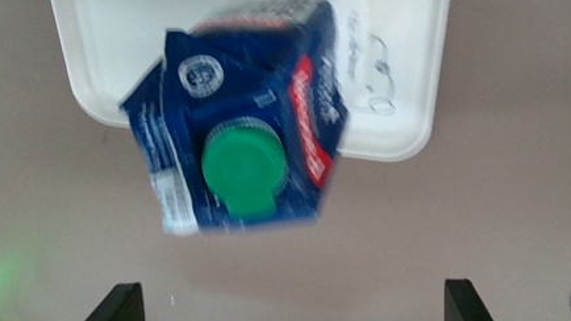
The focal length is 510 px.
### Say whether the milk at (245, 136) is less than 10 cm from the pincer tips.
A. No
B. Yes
B.

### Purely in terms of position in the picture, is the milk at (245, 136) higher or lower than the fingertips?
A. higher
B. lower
A.

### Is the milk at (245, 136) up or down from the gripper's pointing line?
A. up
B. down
A.

